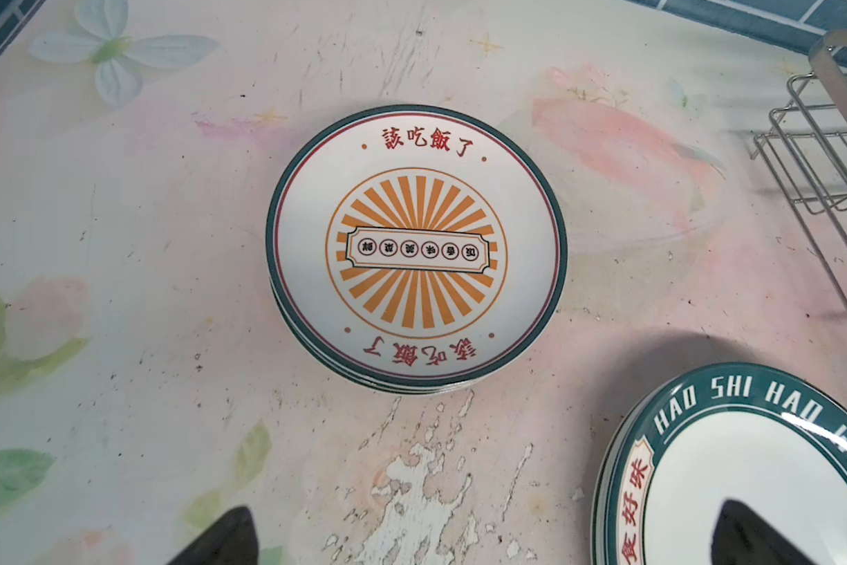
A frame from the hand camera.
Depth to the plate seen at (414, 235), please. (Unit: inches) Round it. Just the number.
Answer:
12
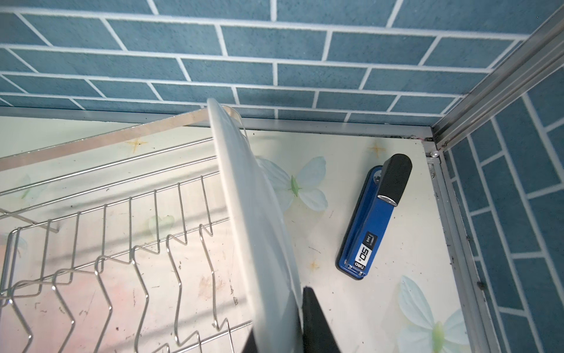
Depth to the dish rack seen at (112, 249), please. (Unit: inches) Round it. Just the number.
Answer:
10
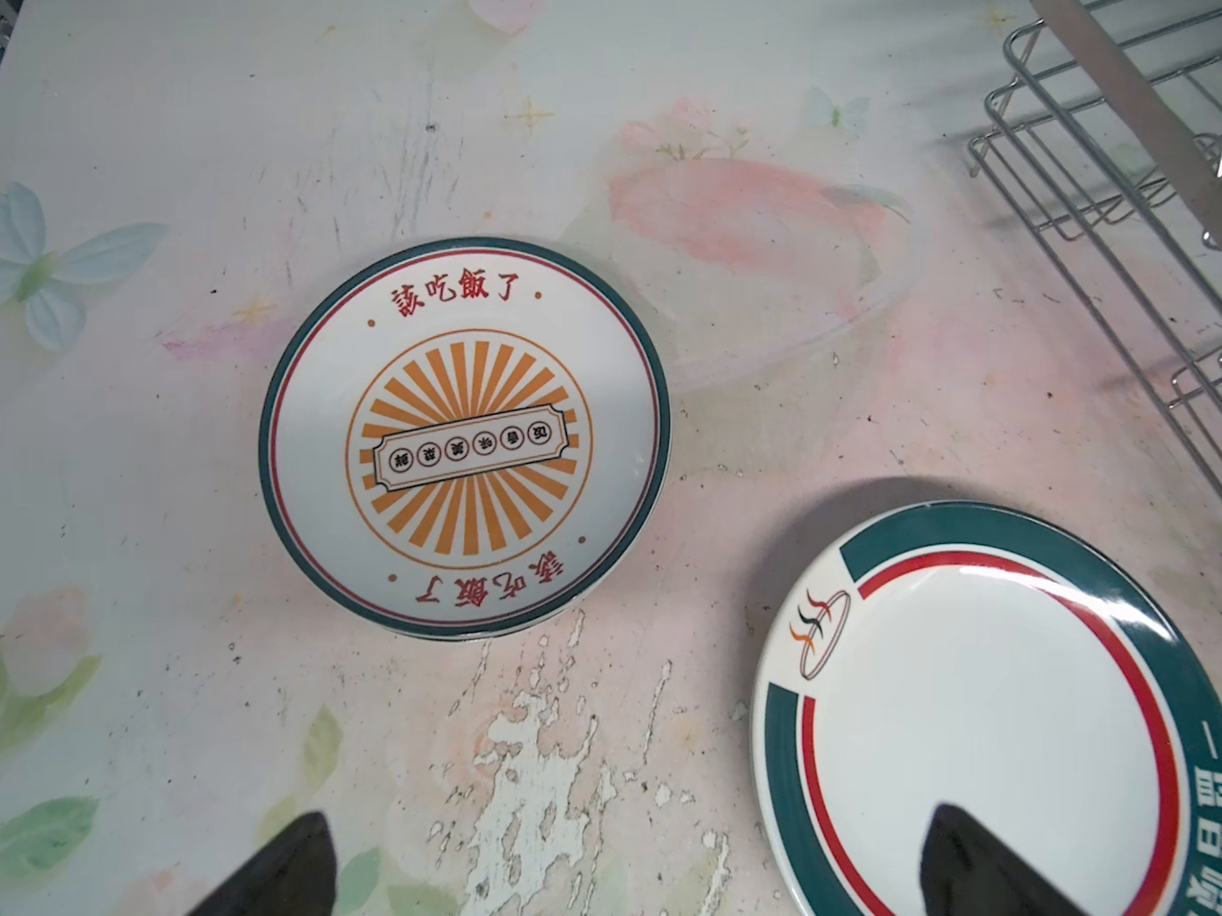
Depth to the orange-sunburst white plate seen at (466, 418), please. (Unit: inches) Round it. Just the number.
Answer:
11
